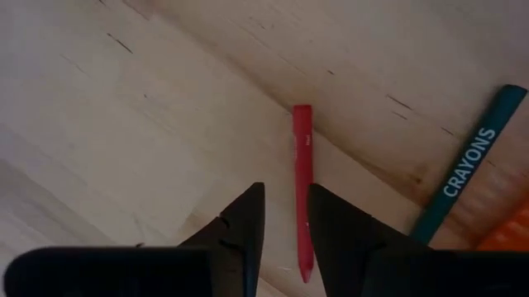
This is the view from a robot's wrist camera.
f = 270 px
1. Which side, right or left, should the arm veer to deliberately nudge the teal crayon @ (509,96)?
right
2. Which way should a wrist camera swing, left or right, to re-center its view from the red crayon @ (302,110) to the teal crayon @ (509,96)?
right
